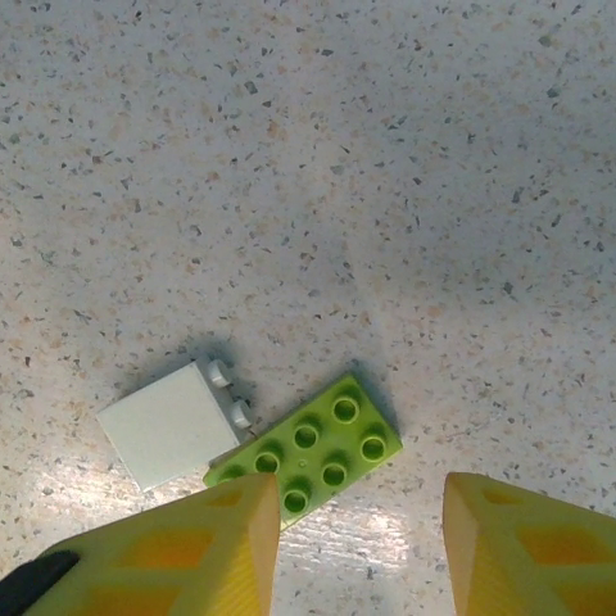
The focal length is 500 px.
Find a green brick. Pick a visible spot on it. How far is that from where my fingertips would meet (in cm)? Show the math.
Where the fingertips would meet: pixel (360, 499), depth ≈ 9.3 cm
Green brick: pixel (307, 451), depth ≈ 17.0 cm
Forward = object depth − fingertip depth = 17.0 − 9.3 = 7.7 cm
Right of the fingertips ≈ -1.7 cm
Down from the fingertips ≈ 1.2 cm
Distance = √(forward² + right² + down²) = √(7.7² + (-1.7)² + 1.2²) = 8.0 cm
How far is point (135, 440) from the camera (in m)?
0.164
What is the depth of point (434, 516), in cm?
18.2
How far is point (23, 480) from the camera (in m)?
0.181
